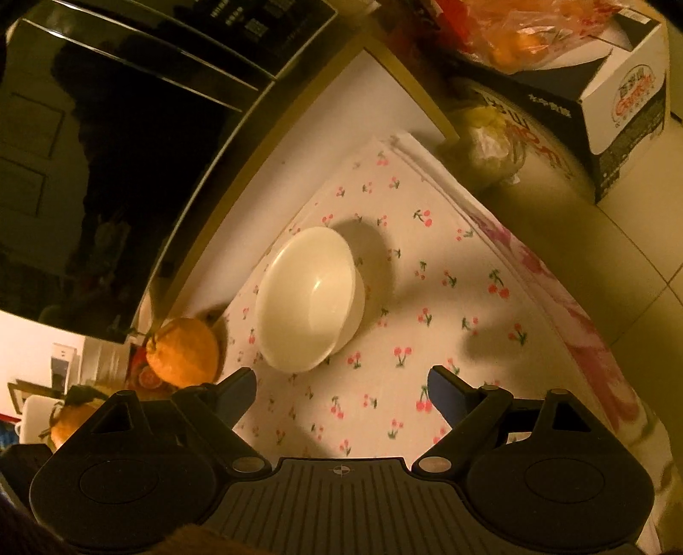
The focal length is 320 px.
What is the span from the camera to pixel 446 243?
21.0cm

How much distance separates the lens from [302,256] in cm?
27.2

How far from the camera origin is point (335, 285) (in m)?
0.28

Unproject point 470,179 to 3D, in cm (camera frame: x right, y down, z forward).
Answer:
(21.6, -19.2, 48.2)

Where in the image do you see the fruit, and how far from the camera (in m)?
(183, 350), 0.346 m

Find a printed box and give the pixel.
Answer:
[619,106]

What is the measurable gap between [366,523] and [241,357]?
0.34m

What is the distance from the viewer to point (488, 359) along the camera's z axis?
6.79 inches

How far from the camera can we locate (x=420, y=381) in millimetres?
203

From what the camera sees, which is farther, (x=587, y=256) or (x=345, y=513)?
(x=587, y=256)

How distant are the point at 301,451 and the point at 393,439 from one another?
0.325ft

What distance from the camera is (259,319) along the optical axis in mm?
276

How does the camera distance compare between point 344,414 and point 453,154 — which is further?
point 453,154

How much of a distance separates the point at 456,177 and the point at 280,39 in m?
0.39

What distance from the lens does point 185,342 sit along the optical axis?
13.84 inches

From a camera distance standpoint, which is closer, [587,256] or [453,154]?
[587,256]

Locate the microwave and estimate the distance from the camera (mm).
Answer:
[106, 170], 193 mm

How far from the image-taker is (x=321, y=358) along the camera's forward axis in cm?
21.8

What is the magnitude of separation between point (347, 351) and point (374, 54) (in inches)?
11.23

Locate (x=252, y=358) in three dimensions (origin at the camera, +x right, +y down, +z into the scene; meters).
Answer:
(-0.100, 0.072, 0.343)
